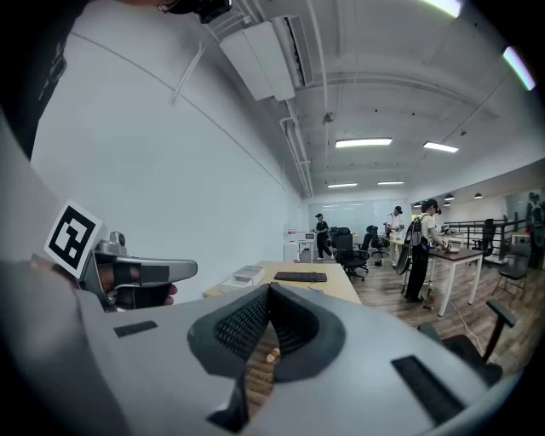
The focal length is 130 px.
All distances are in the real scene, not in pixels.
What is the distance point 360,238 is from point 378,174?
2.853 metres

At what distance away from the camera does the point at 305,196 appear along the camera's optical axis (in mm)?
5457

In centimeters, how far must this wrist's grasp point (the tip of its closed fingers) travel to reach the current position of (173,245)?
75.7

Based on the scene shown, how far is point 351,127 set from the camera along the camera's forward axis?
95.06 inches

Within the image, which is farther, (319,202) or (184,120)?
(319,202)

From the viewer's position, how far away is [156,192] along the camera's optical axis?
0.532 metres

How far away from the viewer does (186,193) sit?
0.713 m

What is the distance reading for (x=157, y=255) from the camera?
525 mm

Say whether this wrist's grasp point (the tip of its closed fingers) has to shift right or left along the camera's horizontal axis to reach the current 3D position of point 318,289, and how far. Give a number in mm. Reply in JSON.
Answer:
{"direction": "right", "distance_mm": 334}

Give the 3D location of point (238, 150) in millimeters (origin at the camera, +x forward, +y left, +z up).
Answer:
(1269, 366, 757)

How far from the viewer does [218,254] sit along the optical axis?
3.177 ft

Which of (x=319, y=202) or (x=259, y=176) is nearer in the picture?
(x=259, y=176)

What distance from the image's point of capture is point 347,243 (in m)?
2.572

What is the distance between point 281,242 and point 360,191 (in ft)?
14.537

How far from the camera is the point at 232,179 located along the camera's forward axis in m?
1.191

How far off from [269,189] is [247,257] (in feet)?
3.909

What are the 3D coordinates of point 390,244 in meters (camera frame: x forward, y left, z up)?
(2.762, -3.254, -0.679)

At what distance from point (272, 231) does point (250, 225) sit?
691 mm

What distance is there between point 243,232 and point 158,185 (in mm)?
909

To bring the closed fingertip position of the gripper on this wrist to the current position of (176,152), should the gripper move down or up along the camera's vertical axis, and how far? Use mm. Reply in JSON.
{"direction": "up", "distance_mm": 465}

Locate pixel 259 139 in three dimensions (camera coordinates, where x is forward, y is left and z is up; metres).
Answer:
(1.788, 0.193, 1.248)

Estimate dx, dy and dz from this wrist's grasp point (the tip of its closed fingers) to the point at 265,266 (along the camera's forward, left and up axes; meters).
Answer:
(1.298, 0.068, -0.478)

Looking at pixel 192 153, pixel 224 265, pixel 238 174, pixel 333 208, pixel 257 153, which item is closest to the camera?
pixel 192 153

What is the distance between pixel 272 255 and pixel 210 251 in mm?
1321

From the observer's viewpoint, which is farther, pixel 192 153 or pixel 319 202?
pixel 319 202

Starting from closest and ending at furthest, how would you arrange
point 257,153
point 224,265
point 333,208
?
1. point 224,265
2. point 257,153
3. point 333,208

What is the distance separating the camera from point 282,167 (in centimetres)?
291.9
